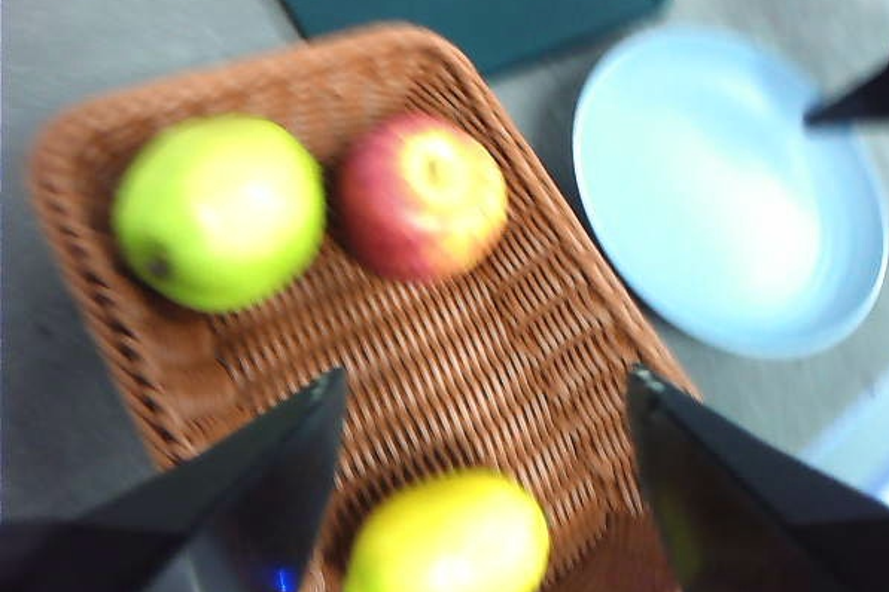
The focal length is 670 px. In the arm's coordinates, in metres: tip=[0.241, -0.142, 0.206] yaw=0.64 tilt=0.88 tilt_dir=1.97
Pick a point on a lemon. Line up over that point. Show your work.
Lemon: at (447, 542)
Going straight down, the gripper lands at: (380, 514)
Gap right in the picture ≈ 0.024 m
Gap up in the picture ≈ -0.009 m
Picture right, in the arm's axes = (cos(yaw), sin(yaw)) = (cos(0.64), sin(0.64)) = (0.802, 0.597)
Picture up, in the arm's axes = (-sin(yaw), cos(yaw)) = (-0.597, 0.802)
Move = gap right * picture right + gap up * picture up = 0.024 * (0.802, 0.597) + (-0.009) * (-0.597, 0.802) = (0.025, 0.007) m
Goal = tip + move = (0.241, -0.142) + (0.025, 0.007) = (0.266, -0.135) m
Length of the move = sqrt(0.025^2 + 0.007^2) = 0.026 m
Lined up before moving (within 0.02 m)? 0.026 >= 0.02, so no
